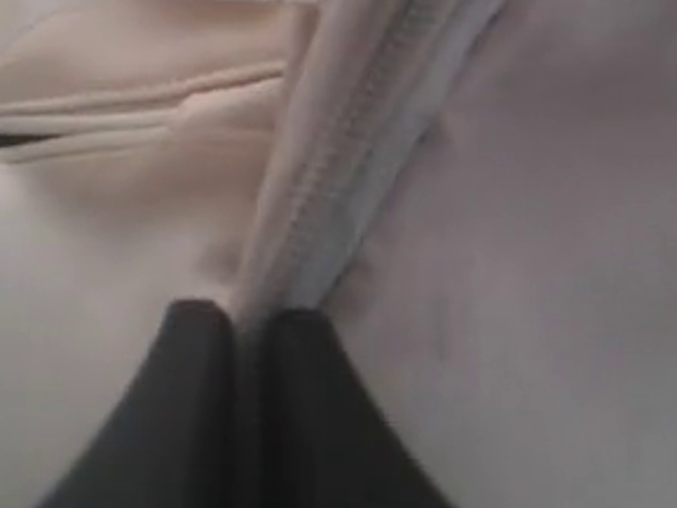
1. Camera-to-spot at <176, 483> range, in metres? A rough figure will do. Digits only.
0.09
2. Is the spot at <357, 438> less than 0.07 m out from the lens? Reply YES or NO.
NO
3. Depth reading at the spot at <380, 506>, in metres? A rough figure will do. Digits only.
0.09
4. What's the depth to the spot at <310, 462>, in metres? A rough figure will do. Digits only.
0.09
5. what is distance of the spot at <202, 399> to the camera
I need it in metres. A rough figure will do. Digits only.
0.10
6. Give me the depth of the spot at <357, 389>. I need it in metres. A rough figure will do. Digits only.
0.10
